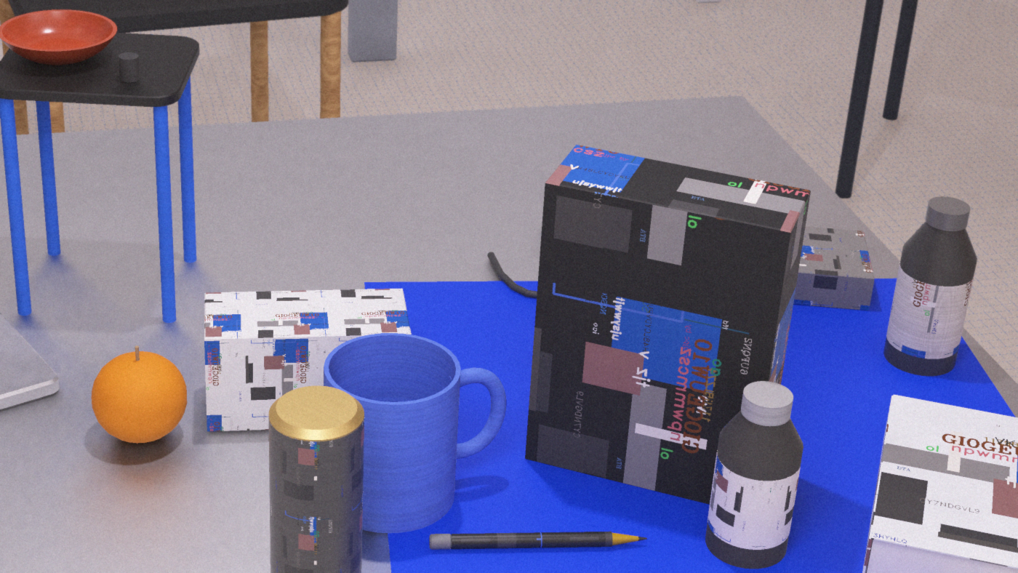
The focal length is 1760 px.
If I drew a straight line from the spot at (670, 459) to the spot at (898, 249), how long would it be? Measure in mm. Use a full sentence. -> The spot at (670, 459) and the spot at (898, 249) are 1763 millimeters apart.
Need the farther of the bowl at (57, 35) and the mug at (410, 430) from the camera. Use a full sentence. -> Of the bowl at (57, 35) and the mug at (410, 430), the one farther from the camera is the bowl.
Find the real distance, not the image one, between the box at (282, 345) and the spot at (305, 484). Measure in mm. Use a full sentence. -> Going straight from the box at (282, 345) to the spot at (305, 484) covers 207 millimeters.
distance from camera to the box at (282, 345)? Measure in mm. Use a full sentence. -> From the lens, the box at (282, 345) is about 1159 millimeters away.
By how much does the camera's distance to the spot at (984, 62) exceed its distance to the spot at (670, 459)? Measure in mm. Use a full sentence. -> With the spot at (670, 459) set to zero depth, the spot at (984, 62) sits at 2435 millimeters.
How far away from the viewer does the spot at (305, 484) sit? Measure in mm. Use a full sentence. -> The estimated depth of the spot at (305, 484) from the camera is 968 millimeters.
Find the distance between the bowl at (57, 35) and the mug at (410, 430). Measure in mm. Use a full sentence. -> The mug at (410, 430) lies at a distance from the bowl at (57, 35) of about 446 millimeters.
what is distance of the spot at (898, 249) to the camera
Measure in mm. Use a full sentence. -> The spot at (898, 249) lies at roughly 2813 millimeters from the camera.
